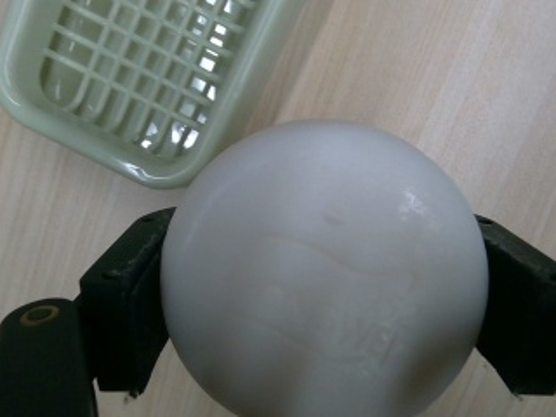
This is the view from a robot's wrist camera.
I want to know how far the spot at pixel (461, 327) is from the camera.

approximately 7.2 cm

Tell me how far into the scene the pale green slotted tray seen at (143, 82) sits, measured from the camera.

approximately 14.7 cm

What's the camera's distance to the spot at pixel (518, 138)?

approximately 15.5 cm

Can you measure the pale green slotted tray seen at (143, 82) to the white ball seen at (325, 278)?

approximately 11.8 cm

Is the distance from the camera to the white ball seen at (325, 278) greater than the distance to the spot at pixel (294, 110)? Yes or no?

no

How much distance lies between the spot at pixel (294, 110) and the spot at pixel (478, 205), point to point?

approximately 8.8 cm

distance from camera to the spot at pixel (393, 395)?

approximately 7.2 cm

